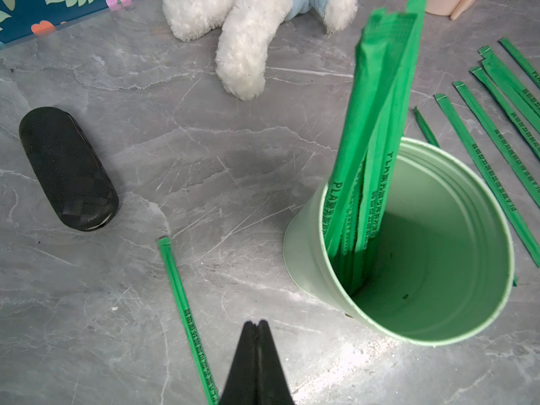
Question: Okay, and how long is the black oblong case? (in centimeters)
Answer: Approximately 16.6 cm.

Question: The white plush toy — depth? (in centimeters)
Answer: Approximately 26.3 cm.

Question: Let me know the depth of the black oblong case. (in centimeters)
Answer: Approximately 25.4 cm.

